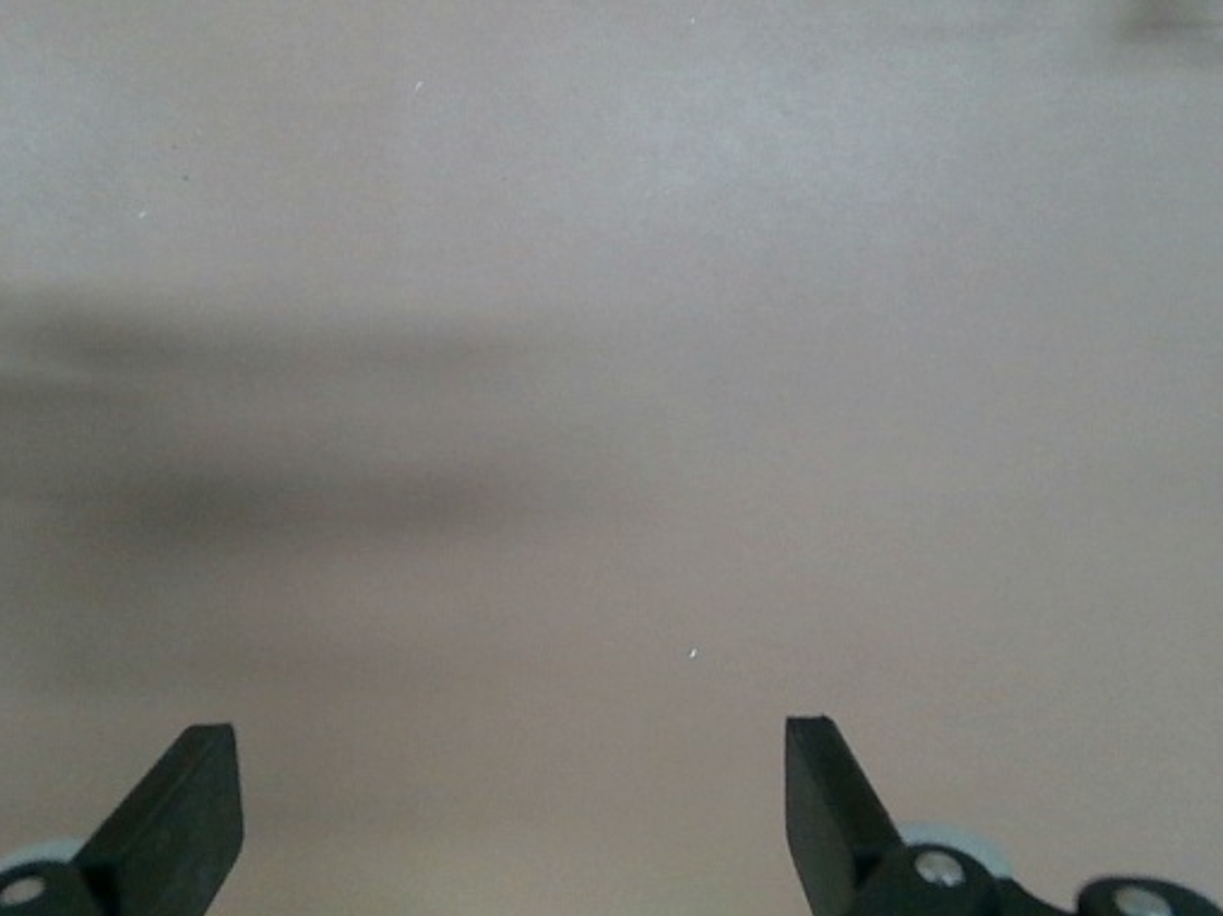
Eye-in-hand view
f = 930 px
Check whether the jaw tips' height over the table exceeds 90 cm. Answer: Nope.
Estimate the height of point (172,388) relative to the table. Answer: 0 cm.
